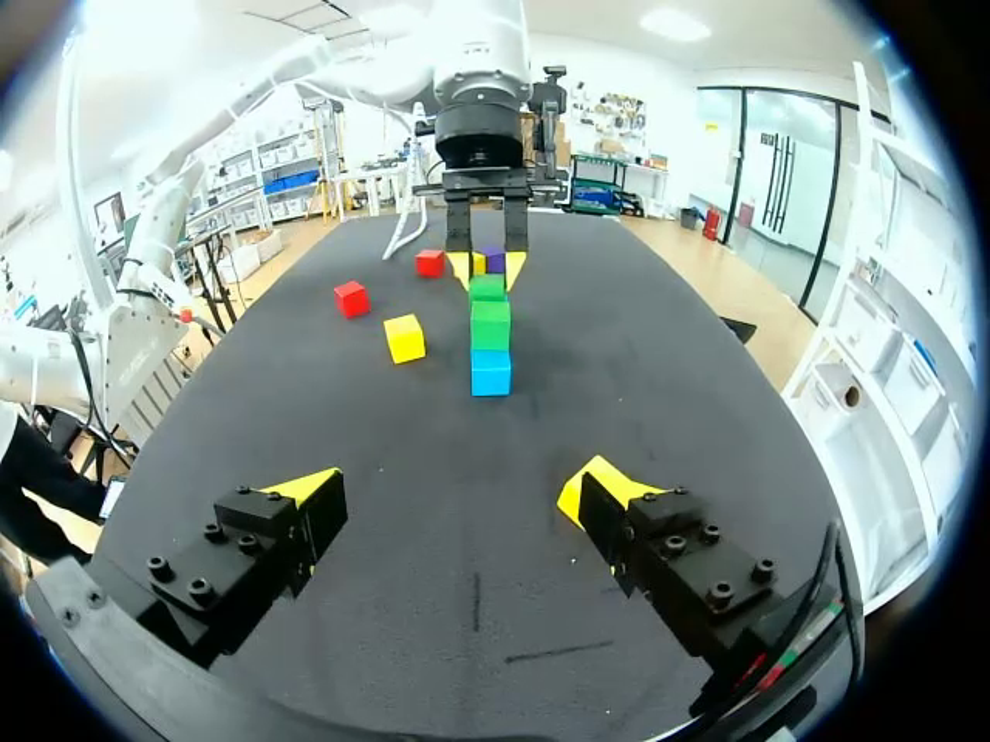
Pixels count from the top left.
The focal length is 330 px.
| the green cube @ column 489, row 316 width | 29 mm |
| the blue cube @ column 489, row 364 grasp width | 29 mm |
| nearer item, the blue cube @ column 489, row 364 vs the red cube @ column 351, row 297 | The blue cube |
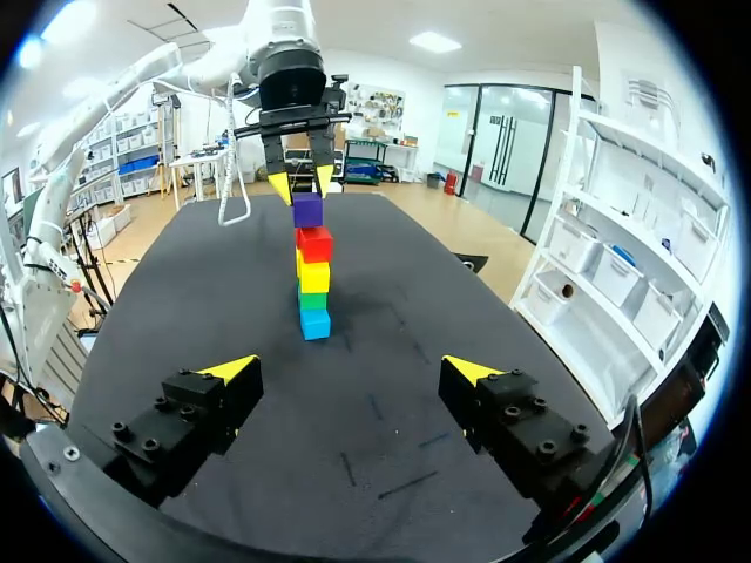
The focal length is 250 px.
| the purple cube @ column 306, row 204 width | 30 mm |
